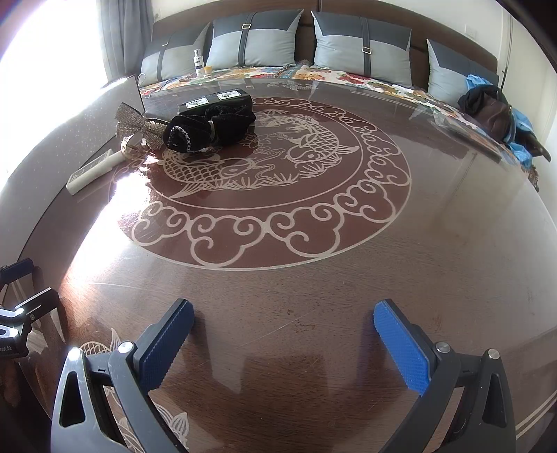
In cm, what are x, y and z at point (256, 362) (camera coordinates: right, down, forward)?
(-1.3, 6.4, 9.8)

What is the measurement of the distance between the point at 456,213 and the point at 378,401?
184 mm

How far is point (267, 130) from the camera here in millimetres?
239

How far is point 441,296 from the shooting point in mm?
115

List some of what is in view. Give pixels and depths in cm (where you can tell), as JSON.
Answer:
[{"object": "black velvet scrunchie", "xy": [205, 130], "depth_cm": 18.2}, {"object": "headband", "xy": [138, 127], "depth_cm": 18.8}, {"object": "small white bottle", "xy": [198, 63], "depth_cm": 77.7}, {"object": "dark bag", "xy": [486, 108]}, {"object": "black box", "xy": [218, 99], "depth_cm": 23.9}, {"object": "white tube", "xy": [95, 170]}]

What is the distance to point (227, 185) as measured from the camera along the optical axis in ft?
0.58

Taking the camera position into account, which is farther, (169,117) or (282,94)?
(282,94)

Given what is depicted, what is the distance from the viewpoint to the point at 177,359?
9.6 cm

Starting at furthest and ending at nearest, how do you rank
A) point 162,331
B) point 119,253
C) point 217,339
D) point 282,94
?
point 282,94 > point 119,253 > point 217,339 > point 162,331

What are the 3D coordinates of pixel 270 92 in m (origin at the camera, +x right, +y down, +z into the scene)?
(-0.023, -0.283, 0.345)

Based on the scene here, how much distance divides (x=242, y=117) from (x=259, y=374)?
0.778ft

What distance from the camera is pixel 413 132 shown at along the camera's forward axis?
0.26m

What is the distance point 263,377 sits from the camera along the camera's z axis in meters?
0.09

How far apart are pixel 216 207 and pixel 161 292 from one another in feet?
0.25

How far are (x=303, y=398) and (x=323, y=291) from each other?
0.06m

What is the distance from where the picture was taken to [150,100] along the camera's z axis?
0.42 meters

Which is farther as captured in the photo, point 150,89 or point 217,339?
point 150,89

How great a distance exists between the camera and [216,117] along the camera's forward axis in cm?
19.5
